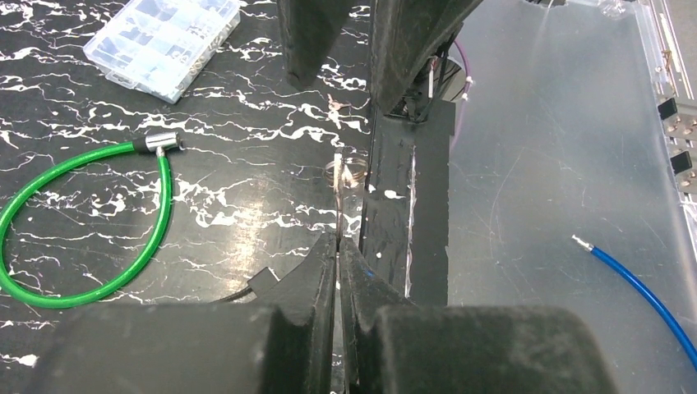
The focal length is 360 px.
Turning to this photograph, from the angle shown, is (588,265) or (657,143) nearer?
(588,265)

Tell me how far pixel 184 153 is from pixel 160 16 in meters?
0.222

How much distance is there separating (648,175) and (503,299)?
0.351m

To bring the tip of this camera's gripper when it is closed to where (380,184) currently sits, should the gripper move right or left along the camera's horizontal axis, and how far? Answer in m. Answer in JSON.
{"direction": "right", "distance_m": 0.058}

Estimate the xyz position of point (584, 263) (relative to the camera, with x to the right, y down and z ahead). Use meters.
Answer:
(0.348, 0.091, 0.504)

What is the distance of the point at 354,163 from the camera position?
51.8 cm

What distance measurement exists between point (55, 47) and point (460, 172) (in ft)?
2.095

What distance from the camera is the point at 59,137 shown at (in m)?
0.478

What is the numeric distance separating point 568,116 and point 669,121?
0.617 ft

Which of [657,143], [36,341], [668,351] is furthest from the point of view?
[657,143]

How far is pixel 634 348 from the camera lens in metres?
0.469

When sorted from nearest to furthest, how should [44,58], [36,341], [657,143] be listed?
1. [36,341]
2. [44,58]
3. [657,143]

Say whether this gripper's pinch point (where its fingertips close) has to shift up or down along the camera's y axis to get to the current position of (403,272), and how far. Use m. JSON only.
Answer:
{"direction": "down", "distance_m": 0.077}

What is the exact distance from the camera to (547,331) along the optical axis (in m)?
0.032

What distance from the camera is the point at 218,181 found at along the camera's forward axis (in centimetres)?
48.3

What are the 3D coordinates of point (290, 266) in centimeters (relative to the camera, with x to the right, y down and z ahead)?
(-6.6, 8.4, 45.4)

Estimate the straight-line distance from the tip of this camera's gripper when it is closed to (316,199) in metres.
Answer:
0.343

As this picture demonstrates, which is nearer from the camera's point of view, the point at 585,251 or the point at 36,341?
the point at 36,341

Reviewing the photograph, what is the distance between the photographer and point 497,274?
1.583 ft

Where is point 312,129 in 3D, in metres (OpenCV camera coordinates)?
(-0.044, -0.106, 0.530)

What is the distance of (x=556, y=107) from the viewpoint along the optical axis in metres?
0.602

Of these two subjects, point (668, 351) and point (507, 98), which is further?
point (507, 98)

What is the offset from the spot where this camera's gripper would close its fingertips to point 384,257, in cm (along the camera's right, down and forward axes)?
(5.8, 5.8, 32.3)

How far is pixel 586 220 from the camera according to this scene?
530 mm

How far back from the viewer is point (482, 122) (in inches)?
22.52

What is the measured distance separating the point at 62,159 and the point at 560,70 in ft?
2.646

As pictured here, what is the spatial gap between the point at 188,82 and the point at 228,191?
0.185 m
